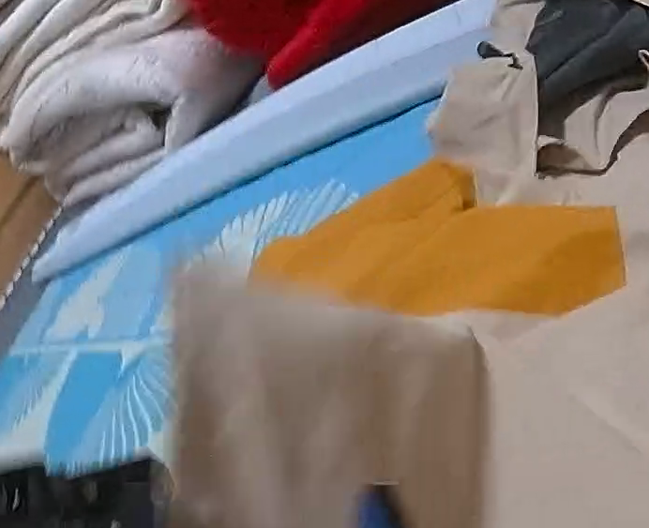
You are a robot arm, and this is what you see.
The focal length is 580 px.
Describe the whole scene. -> Several pieces of fabric are spread over a blue surface with a white pattern, including a large beige cloth on the right, a mustard-yellow piece in the middle and a blurry beige piece in front. Folded off-white textiles and a red fabric sit at the top left behind a long pale blue strip. A dark grey fabric lies at the top right, and dark parts show along the bottom edge.
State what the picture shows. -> The picture shows beige and mustard-yellow fabric lying on a blue and white patterned surface, with folded off-white and red textiles behind.
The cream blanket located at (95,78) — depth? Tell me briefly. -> Depth: 0.744 m.
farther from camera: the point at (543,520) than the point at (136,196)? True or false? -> False.
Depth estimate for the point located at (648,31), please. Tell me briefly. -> Roughly 0.287 m.
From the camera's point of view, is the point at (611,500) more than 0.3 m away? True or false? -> False.
